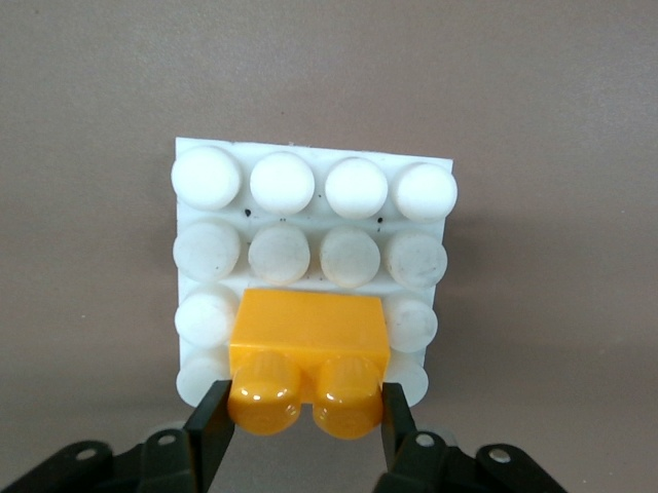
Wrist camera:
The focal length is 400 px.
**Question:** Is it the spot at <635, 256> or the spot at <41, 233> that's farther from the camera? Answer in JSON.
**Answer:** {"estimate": "spot at <635, 256>"}

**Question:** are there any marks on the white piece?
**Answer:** yes, it has a few small dark specks between its round studs.

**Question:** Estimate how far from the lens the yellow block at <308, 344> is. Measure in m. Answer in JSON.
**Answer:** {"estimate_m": 0.153}

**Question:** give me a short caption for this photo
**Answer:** robot gripper with two toy bricks

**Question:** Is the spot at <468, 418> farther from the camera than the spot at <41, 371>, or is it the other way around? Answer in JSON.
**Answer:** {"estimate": "spot at <468, 418>"}

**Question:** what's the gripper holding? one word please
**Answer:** block

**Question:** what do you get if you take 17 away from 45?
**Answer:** 45 minus 17 is 28.

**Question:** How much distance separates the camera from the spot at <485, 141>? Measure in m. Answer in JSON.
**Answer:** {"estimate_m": 0.196}

